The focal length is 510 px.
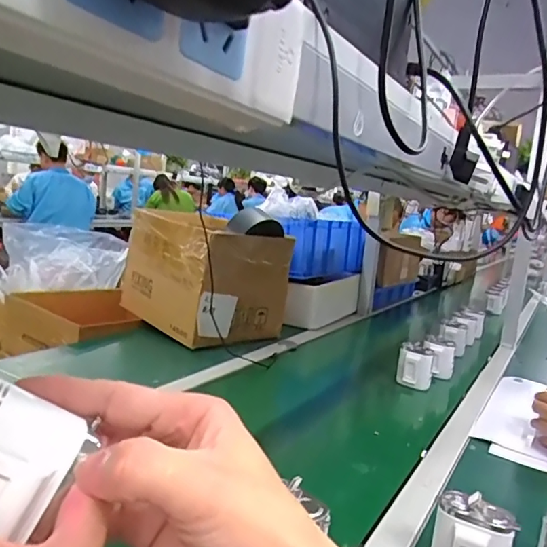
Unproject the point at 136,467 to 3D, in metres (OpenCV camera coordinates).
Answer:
(-0.050, 0.071, 0.186)

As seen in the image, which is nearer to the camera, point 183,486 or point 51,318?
point 183,486

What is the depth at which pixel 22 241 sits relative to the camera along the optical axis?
4.817 ft

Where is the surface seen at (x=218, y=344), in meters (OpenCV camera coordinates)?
(-0.116, 0.150, 1.080)

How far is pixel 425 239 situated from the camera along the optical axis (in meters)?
2.718

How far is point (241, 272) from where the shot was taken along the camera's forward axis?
1166mm

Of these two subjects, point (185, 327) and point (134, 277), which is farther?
point (134, 277)

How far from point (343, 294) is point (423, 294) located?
32.93 inches

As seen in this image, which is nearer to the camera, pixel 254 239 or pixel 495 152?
pixel 495 152

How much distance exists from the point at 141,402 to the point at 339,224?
1.336 meters

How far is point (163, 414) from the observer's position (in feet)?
0.747

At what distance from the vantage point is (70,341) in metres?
1.129

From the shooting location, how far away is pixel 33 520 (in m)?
0.191

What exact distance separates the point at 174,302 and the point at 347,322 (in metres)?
0.608

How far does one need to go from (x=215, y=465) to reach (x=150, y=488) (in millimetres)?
28

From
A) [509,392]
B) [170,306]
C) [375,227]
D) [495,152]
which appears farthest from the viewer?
[375,227]

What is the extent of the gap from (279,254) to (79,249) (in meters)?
0.700

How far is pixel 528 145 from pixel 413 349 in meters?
1.487

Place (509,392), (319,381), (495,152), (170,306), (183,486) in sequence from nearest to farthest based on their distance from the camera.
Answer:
(183,486) → (495,152) → (509,392) → (170,306) → (319,381)

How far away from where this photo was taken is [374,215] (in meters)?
1.601

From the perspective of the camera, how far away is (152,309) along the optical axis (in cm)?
123.9

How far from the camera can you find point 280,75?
203 mm

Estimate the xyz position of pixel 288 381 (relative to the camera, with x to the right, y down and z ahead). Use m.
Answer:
(0.041, 0.305, 1.436)
